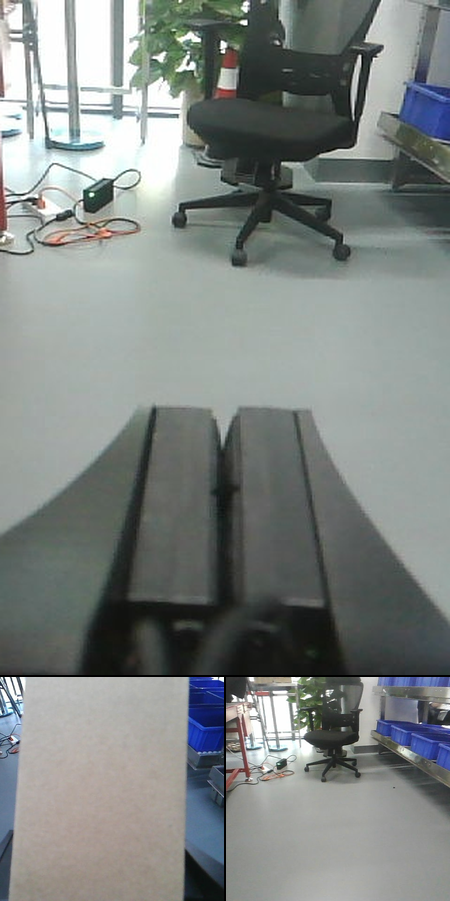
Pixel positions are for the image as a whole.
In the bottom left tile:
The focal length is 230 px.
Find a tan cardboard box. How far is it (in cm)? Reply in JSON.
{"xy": [100, 793], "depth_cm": 7.1}
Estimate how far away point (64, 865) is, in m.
0.070
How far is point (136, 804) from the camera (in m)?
0.070
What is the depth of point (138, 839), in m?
0.070
